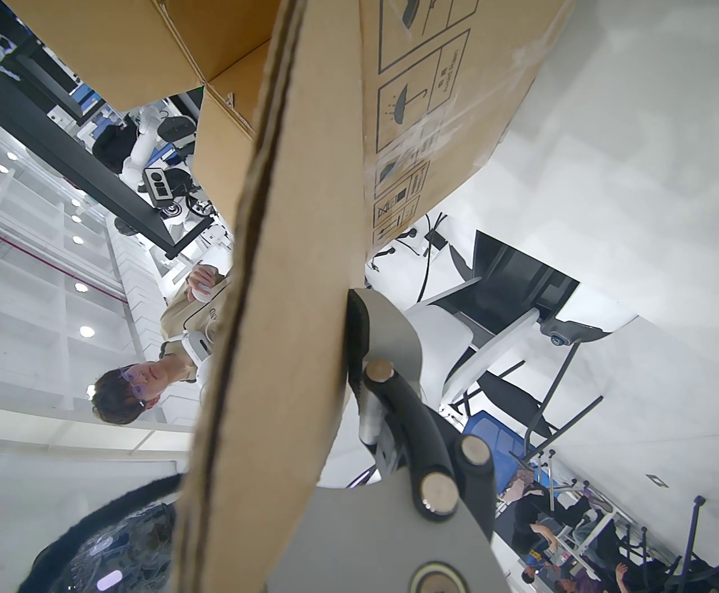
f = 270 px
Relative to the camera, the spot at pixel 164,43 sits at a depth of 26.5 cm.
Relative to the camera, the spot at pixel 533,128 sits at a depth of 21.8 cm.
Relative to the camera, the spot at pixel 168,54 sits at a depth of 27.5 cm.
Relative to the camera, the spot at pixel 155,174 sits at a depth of 49.9 cm.
